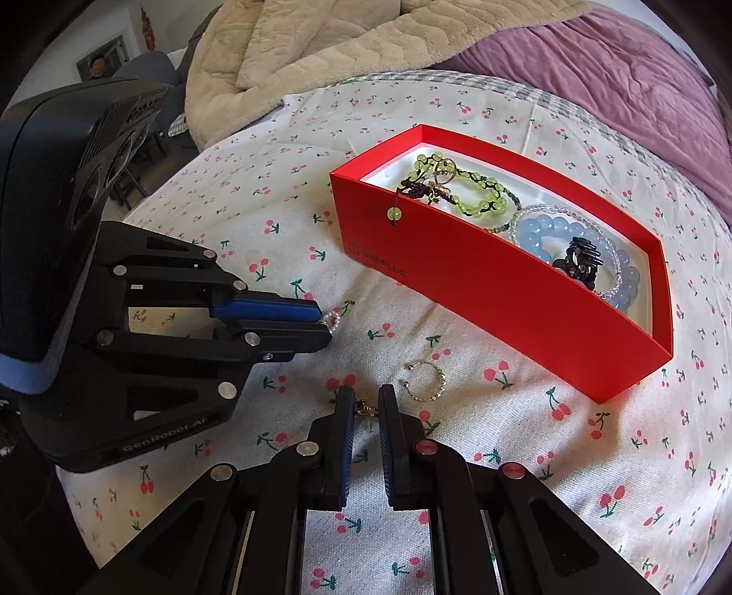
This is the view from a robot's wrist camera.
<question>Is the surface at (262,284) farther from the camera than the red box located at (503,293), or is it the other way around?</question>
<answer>It's the surface at (262,284).</answer>
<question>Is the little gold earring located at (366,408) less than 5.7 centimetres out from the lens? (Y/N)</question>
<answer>N</answer>
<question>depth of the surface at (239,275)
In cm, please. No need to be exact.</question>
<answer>That's 17 centimetres.</answer>
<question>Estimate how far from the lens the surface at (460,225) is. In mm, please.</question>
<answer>Looks like 100 millimetres.</answer>
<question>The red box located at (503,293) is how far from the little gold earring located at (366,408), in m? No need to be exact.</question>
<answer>It's about 0.08 metres.</answer>
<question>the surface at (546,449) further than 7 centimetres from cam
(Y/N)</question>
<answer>Y</answer>
